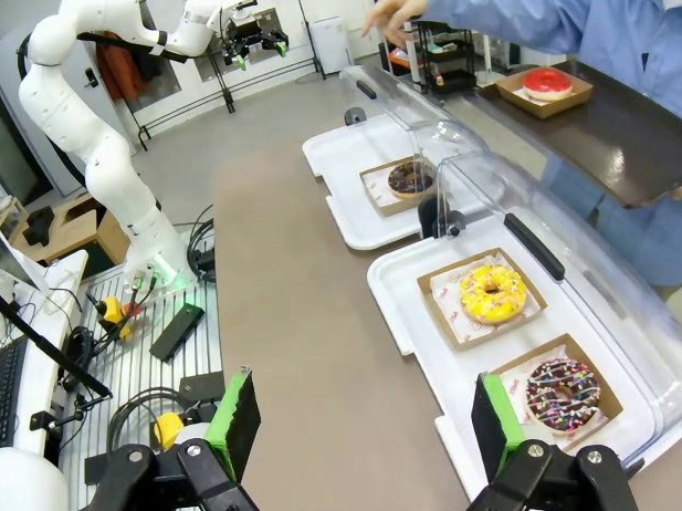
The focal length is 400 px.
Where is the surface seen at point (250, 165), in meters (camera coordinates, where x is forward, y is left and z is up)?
(1.015, 0.237, 0.237)

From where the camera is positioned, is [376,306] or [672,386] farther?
[376,306]

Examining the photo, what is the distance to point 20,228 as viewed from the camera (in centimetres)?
222.1

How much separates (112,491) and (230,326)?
1.913 ft

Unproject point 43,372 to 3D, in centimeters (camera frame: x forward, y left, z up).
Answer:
(75.4, 72.5, -27.8)

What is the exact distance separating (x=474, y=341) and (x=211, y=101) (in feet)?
13.502

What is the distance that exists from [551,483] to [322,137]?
38.44 inches

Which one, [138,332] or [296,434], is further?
[138,332]

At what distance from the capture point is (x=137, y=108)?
3650 mm

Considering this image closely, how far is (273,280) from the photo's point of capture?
689 mm

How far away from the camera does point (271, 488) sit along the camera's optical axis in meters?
0.433

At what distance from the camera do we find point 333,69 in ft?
12.532

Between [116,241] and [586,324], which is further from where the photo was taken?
[116,241]

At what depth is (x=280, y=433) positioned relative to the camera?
0.485 m

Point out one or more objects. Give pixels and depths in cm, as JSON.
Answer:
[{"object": "sprinkled donut", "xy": [563, 394], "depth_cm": 38.8}]

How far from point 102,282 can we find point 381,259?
100.6 cm

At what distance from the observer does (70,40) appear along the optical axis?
0.583 m

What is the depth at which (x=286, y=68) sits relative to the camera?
385.5 cm
